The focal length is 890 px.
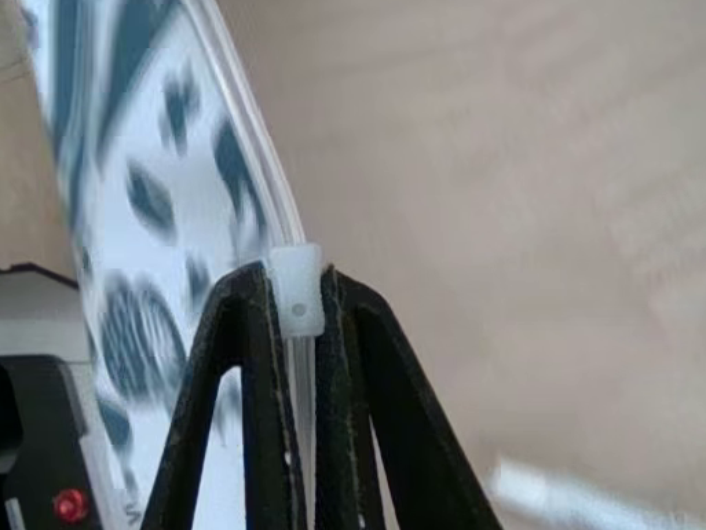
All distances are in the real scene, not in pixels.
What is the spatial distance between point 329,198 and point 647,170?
84mm

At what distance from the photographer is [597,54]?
0.851 ft

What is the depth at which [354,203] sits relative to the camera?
0.808 ft

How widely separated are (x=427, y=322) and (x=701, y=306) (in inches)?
2.69

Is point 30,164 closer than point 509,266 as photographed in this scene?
No

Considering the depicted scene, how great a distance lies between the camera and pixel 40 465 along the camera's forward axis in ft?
2.403

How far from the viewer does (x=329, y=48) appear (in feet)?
0.851

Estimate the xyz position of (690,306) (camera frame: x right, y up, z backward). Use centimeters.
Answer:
(8.4, -1.1, -23.9)

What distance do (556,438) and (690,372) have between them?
0.122 ft

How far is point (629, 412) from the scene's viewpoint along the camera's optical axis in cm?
23.1

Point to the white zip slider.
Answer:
[296,289]

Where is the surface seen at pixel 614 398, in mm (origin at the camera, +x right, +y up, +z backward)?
(64, -34, -232)

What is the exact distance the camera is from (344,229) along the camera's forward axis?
24.4cm

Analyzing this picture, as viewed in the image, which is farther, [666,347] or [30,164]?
[30,164]

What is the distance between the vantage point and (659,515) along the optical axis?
22.4 centimetres

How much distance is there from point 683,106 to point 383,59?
8.1 centimetres

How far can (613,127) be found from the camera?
25.3 cm
